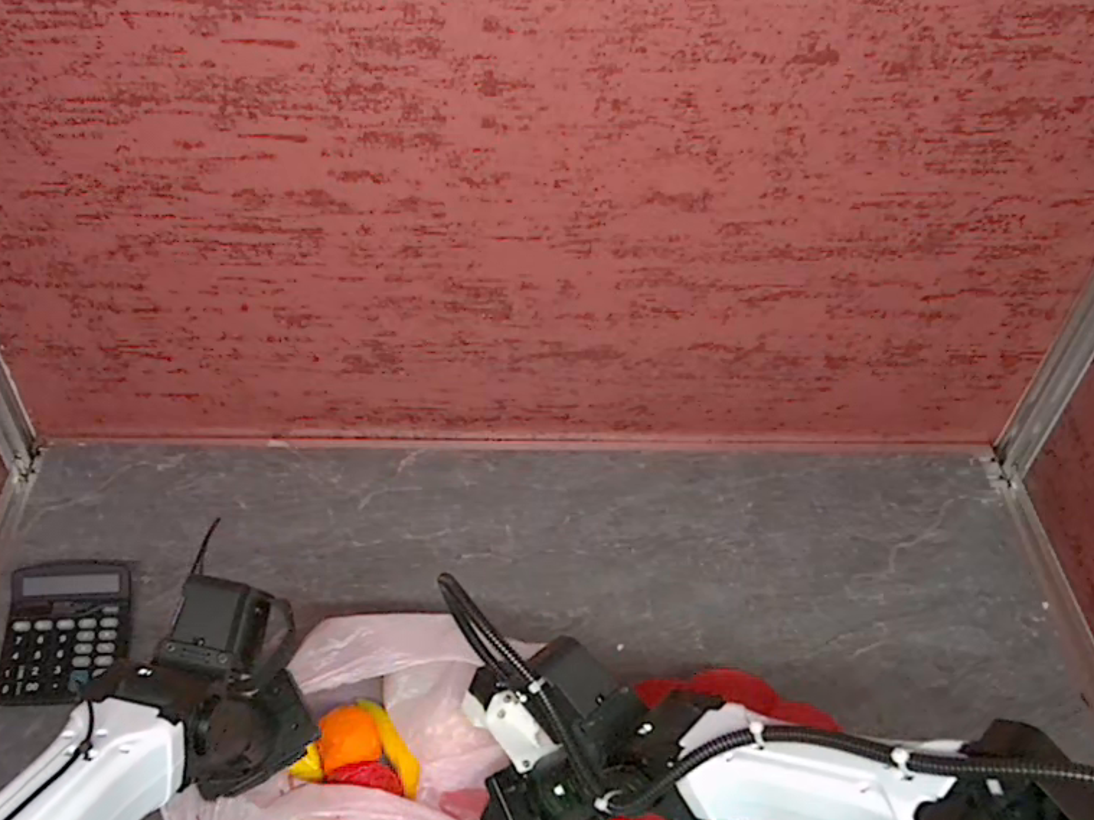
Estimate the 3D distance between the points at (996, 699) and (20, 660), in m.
0.96
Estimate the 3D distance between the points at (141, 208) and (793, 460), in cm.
77.3
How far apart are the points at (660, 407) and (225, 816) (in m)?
0.69
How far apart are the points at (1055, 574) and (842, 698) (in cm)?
37.0
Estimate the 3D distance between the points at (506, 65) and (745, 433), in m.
0.54
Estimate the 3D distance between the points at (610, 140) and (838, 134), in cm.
21.0
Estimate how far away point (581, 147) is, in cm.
97.1
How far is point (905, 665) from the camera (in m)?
1.06
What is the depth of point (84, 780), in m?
0.55
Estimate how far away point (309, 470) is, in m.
1.22
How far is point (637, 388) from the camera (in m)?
1.21
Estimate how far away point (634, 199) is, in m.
1.01
